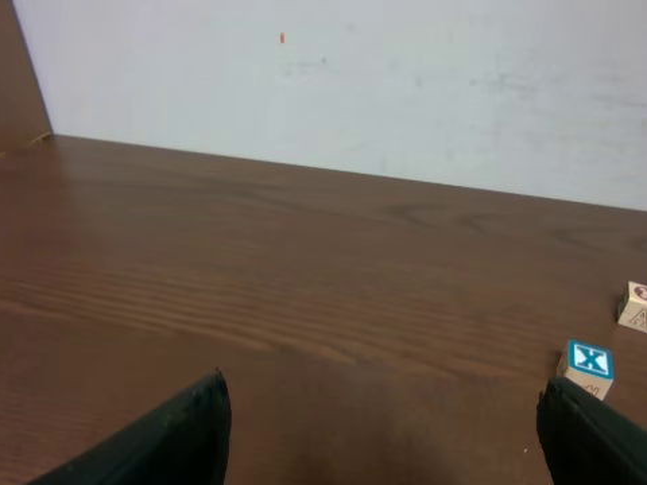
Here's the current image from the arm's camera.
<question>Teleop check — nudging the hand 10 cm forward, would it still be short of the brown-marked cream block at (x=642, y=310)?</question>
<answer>Yes.</answer>
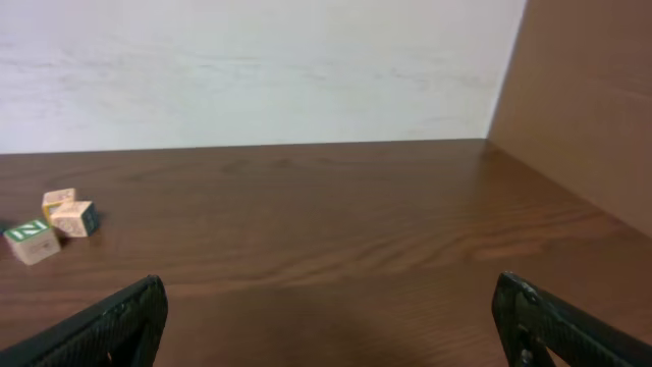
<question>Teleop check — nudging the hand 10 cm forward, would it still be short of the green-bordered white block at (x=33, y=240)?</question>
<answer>Yes.</answer>
